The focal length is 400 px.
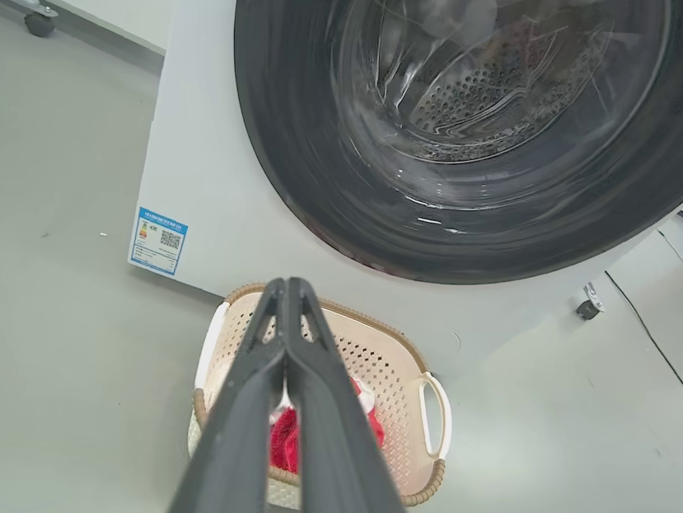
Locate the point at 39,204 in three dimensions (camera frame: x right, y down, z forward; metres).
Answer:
(-0.484, -0.085, 0.580)

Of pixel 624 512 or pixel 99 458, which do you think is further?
pixel 624 512

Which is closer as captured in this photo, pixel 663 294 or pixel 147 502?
pixel 147 502

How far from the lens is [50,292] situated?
19.51 inches

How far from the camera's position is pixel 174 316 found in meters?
0.57

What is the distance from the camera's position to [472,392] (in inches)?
30.73

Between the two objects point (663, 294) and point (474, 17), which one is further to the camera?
point (663, 294)

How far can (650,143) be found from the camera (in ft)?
1.42

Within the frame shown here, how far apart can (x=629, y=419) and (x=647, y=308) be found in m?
0.68

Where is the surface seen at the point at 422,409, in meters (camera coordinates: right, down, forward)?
(0.103, 0.196, 0.519)

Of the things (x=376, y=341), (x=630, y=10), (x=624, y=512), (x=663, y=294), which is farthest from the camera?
(x=663, y=294)

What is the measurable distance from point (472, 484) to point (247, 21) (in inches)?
27.29

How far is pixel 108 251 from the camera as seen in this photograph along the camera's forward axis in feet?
1.93

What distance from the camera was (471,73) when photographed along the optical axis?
1.464 ft

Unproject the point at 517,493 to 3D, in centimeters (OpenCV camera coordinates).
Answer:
(28.9, 38.9, 66.7)

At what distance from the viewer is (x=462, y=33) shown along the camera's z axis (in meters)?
0.42

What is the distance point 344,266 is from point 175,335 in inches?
10.42

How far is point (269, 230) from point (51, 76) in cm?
74.5

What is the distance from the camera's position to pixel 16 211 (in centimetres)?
55.0

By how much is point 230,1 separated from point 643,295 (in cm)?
176.0

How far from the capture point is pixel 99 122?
2.615 ft

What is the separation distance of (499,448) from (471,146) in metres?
0.53

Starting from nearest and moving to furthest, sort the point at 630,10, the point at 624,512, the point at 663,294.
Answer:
1. the point at 630,10
2. the point at 624,512
3. the point at 663,294
